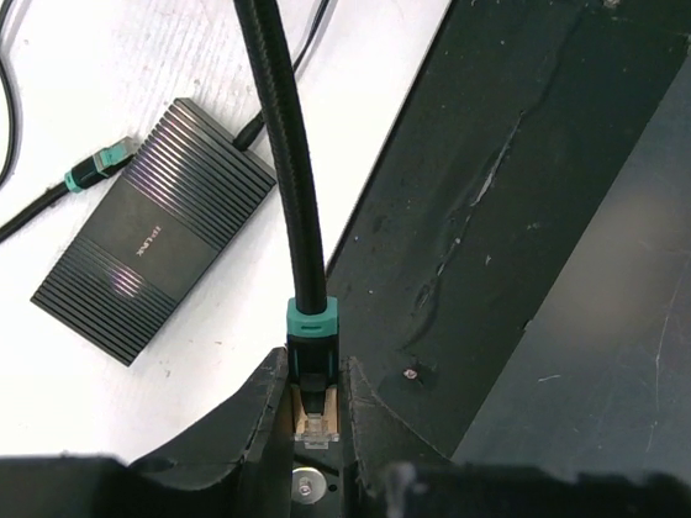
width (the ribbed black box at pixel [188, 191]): 6 centimeters
